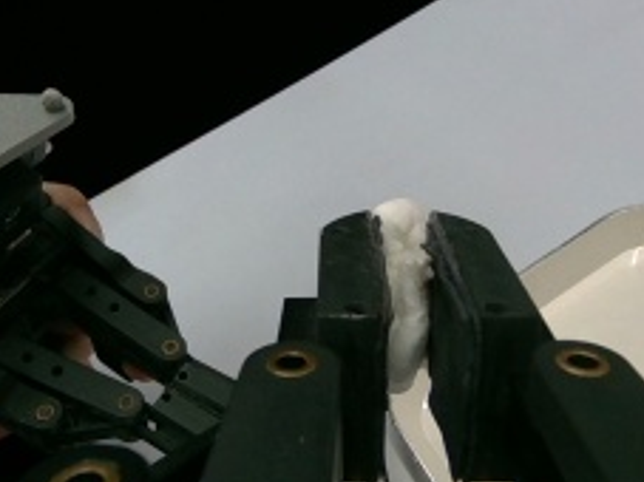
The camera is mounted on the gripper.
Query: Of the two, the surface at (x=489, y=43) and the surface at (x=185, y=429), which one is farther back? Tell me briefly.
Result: The surface at (x=489, y=43) lies farther out.
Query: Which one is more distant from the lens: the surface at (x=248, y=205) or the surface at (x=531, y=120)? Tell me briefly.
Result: I'd go with the surface at (x=248, y=205).
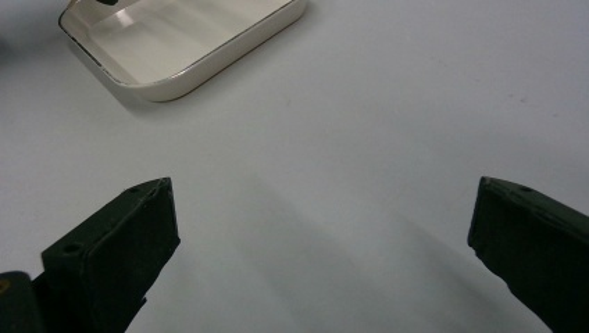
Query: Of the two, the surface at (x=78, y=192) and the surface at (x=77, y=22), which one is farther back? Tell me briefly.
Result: The surface at (x=77, y=22) lies farther out.
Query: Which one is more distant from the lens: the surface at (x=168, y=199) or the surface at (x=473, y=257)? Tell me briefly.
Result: I'd go with the surface at (x=473, y=257).
